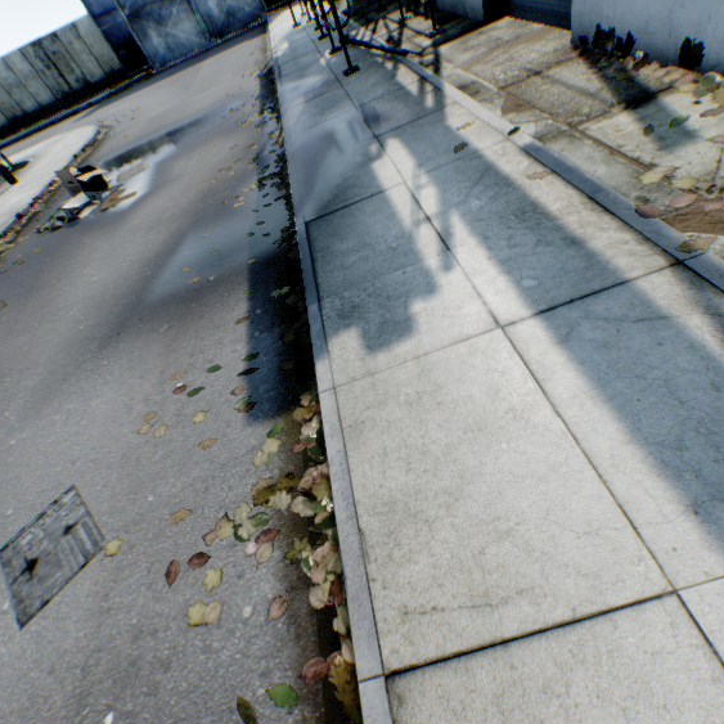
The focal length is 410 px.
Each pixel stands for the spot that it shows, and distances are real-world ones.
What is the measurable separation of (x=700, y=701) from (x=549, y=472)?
40.7 inches

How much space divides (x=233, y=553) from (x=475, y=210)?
380 centimetres

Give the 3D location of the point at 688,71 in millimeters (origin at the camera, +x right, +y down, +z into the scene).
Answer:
(3579, -3164, 4581)

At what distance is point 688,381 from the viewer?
2.33 metres

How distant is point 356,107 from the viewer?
7926mm

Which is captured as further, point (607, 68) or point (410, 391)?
point (607, 68)

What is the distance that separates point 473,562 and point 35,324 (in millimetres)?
7315

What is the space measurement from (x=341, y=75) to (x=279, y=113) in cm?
171

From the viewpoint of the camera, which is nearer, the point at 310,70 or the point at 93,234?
the point at 93,234

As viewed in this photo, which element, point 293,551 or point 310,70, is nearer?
point 293,551

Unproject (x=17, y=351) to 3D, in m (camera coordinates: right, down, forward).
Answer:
(-4.96, -0.13, 6.02)

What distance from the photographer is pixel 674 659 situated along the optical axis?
1.58m

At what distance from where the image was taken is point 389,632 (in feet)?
6.45

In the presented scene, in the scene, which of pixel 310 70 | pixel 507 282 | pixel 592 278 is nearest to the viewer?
pixel 592 278

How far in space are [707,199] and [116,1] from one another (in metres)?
34.4

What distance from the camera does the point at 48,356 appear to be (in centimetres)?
560

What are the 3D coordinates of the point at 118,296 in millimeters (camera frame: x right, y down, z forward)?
(-3573, -948, 6168)

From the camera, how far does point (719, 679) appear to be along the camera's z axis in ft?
4.93

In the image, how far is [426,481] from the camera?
2.43 meters

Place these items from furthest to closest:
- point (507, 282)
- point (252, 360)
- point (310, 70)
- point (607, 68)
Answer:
point (310, 70) → point (607, 68) → point (252, 360) → point (507, 282)

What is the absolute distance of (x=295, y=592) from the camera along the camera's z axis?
244 centimetres

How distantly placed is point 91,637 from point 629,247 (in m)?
4.74

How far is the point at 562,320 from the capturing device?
292cm
